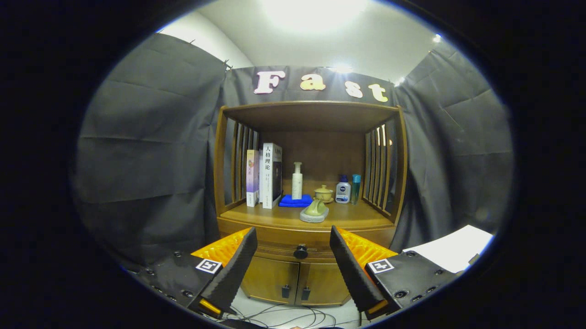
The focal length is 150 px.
Operator: How far is the counter seen at (357, 218) from where the picture was taken, in cm? Answer in JSON.
Robot: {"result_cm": 41.6}
Operator: Do you think the spot at (324, 65) or the spot at (377, 108) is closer to the camera? Answer in JSON.
Robot: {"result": "spot at (377, 108)"}
Operator: The spot at (182, 108) — depth, in cm? Answer in JSON.
Robot: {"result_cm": 69.3}
